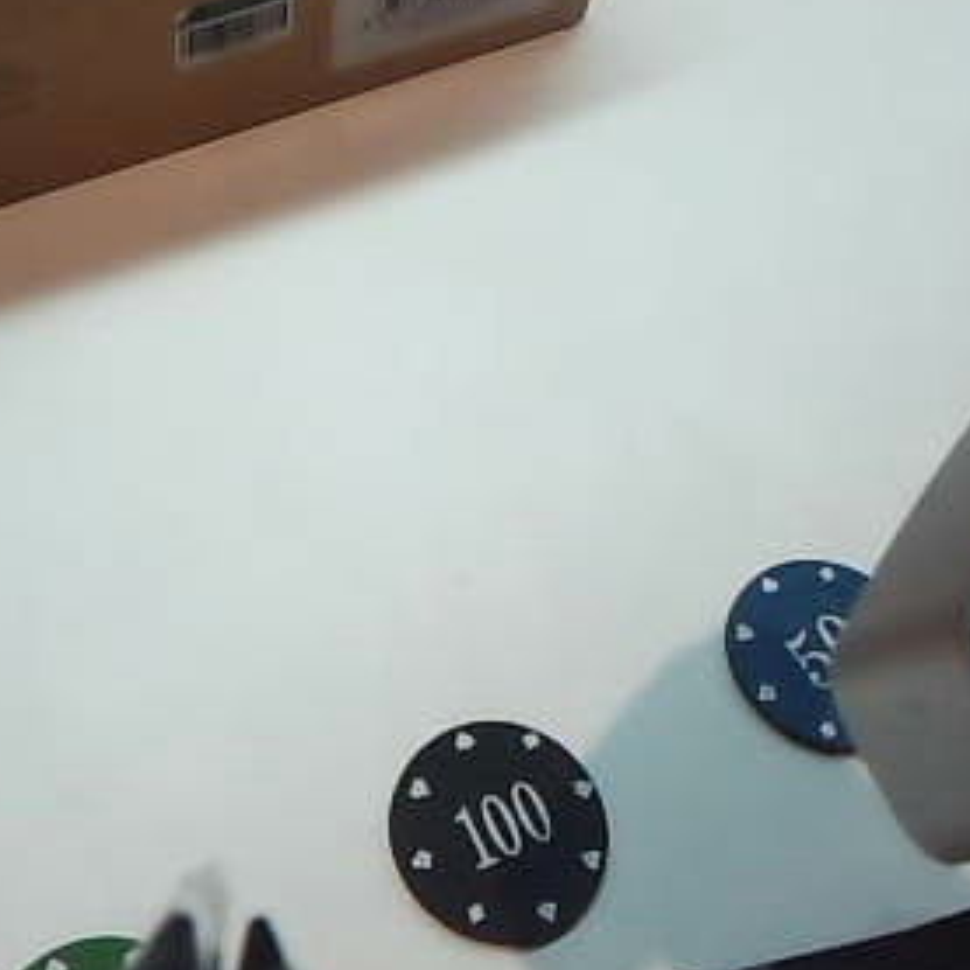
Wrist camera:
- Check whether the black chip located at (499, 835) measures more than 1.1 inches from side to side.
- Yes.
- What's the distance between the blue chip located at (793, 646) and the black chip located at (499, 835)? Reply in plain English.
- It's about 2.8 inches.
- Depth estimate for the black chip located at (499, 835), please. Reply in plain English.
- Roughly 10.9 inches.
